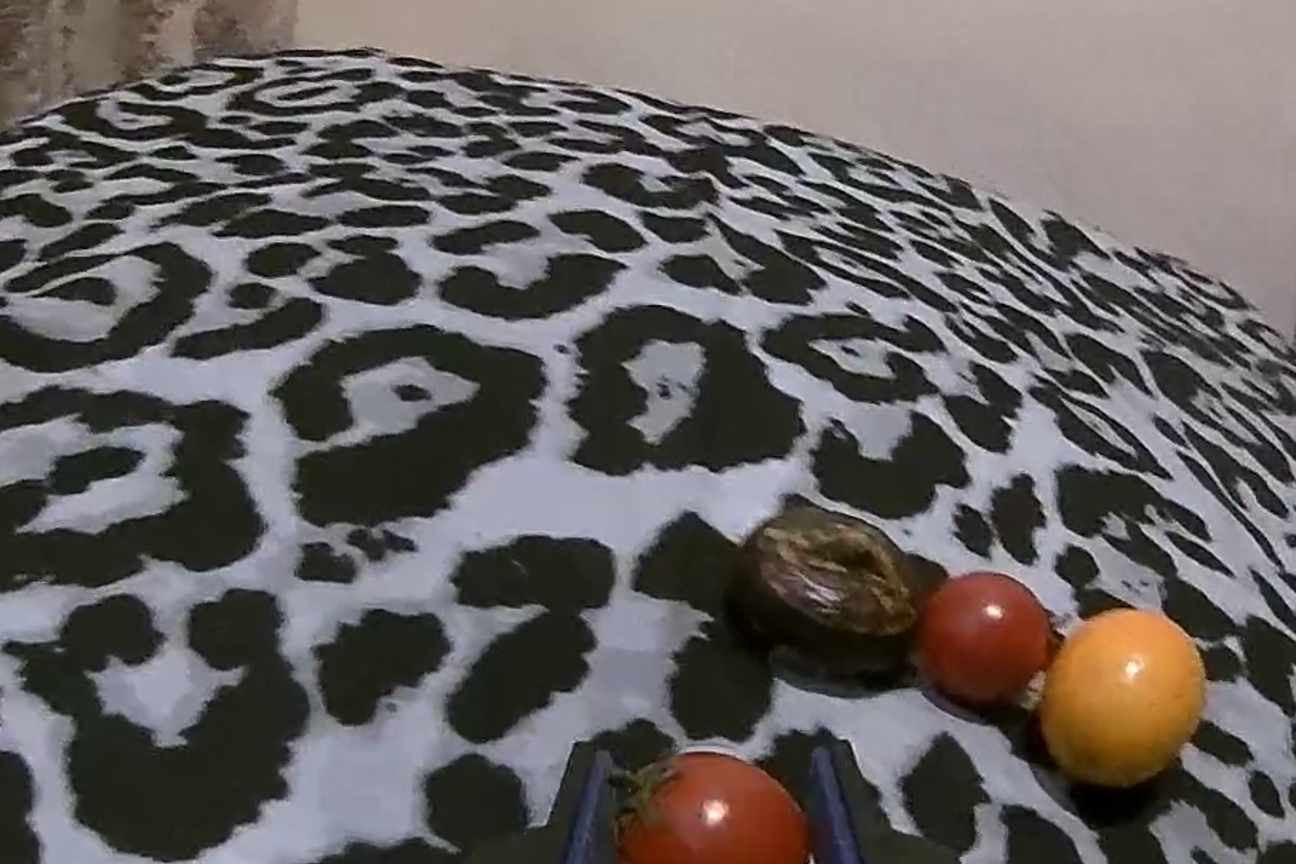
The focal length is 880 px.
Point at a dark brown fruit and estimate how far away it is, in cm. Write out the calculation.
Location: (824, 588)
Endpoints: (732, 563), (918, 624)
Size in pixels = sqrt((918 - 732)^2 + (624 - 563)^2) = 196 px
Real size ≈ 4.1 cm
Depth = focal length * real size / size in pixels = 880 * 4.1 / 196 = 18.4 cm
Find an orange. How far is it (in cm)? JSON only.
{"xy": [1124, 697], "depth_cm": 16.5}
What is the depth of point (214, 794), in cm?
12.8
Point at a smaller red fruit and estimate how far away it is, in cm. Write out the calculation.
Location: (981, 633)
Endpoints: (952, 699), (1013, 578)
Size in pixels = sqrt((1013 - 952)^2 + (699 - 578)^2) = 136 px
Real size ≈ 3.0 cm
Depth = focal length * real size / size in pixels = 880 * 3.0 / 136 = 19.4 cm
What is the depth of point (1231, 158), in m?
1.02
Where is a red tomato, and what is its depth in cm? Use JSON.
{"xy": [715, 840], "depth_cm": 10.9}
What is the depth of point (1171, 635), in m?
0.17
